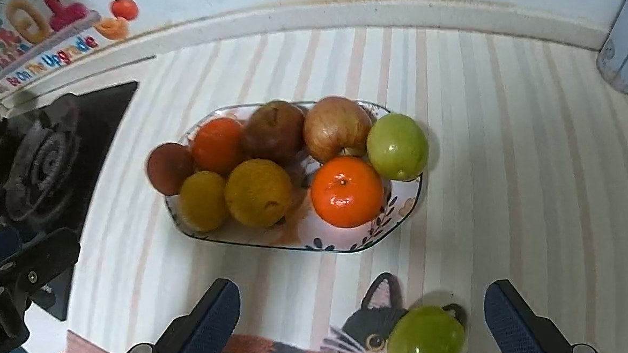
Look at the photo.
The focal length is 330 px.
Does the green apple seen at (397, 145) have a width smaller than 1 inch?
A: No
B: Yes
=> A
in the picture, is the green apple down or up relative to the plate seen at (302, 230)?
A: down
B: up
=> B
Where is the plate seen at (302, 230) relative to the green apple in the image, left or right?
A: left
B: right
=> A
In this gripper camera view, is the orange seen at (346, 191) narrow enough to fit between fingers that open to 5 inches?
A: No
B: Yes
=> B
